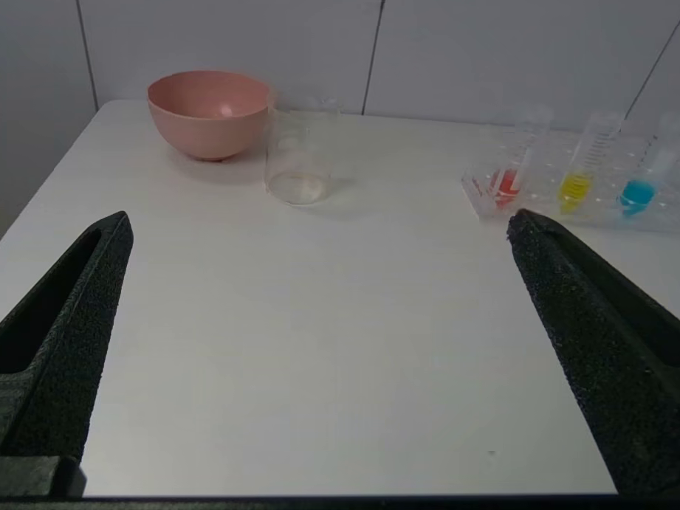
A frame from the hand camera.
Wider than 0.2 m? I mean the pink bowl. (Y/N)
N
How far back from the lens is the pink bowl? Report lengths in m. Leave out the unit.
0.620
